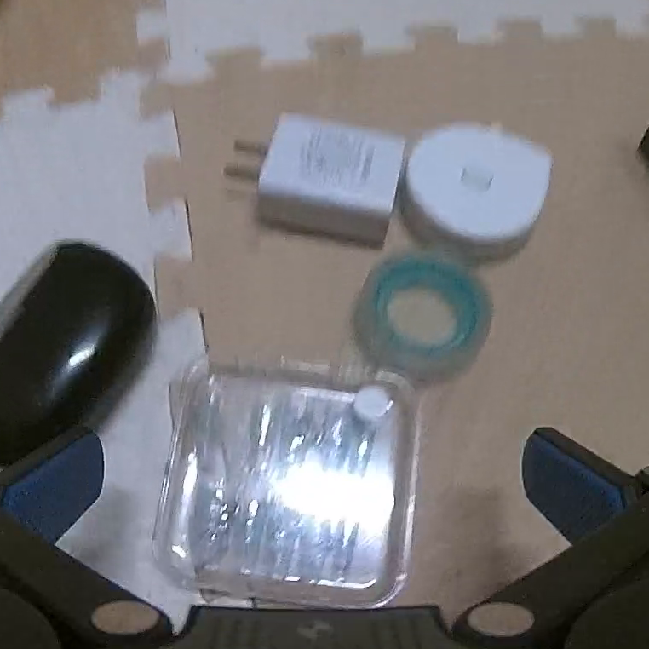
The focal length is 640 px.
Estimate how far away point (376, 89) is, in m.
0.26
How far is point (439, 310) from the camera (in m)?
0.21
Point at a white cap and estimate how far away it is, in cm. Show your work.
Location: (477, 184)
Edges: (407, 165), (540, 211)
Size in the image = √((540 - 407)² + (211 - 165)²) = 141 px
True size ≈ 5.1 cm
Distance from the camera = focal length · true size / size in the image = 640 · 5.1 / 141 = 23.1 cm
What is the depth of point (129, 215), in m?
0.23
